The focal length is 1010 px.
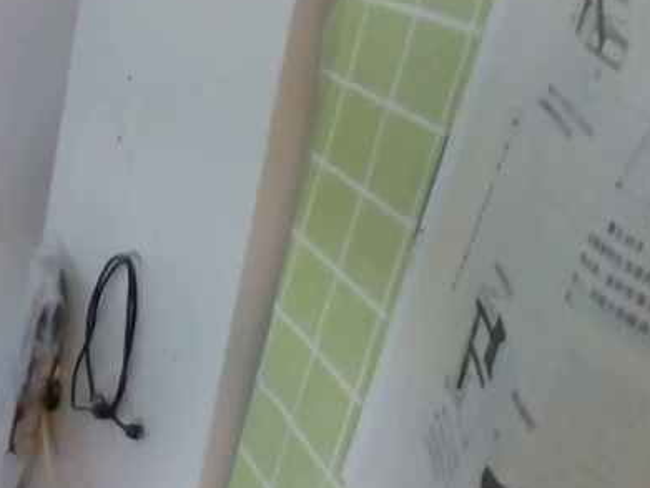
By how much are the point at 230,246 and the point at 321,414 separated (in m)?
0.156

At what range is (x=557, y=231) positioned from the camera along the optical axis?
297 mm

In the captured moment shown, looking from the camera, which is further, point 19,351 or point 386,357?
point 19,351

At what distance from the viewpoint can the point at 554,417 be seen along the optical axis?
0.863ft

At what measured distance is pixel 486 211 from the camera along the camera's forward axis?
1.173ft

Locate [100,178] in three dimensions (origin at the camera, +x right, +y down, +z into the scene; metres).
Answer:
(-0.192, -0.056, 0.879)

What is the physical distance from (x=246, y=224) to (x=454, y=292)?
22.4 centimetres

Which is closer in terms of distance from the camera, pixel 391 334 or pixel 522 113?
pixel 522 113

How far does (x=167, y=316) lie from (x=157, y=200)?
96mm

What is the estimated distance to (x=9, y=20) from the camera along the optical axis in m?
1.031

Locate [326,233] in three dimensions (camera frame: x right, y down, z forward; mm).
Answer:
(1, -5, 493)

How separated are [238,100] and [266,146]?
0.189 feet

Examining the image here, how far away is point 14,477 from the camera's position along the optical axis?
1025 millimetres

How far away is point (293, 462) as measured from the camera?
0.486 m

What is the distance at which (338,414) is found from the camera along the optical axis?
45.2cm

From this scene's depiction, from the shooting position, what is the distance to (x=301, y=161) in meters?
0.573

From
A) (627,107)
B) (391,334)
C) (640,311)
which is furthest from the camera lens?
(391,334)

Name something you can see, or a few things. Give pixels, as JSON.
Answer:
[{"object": "black cord", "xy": [105, 336]}]
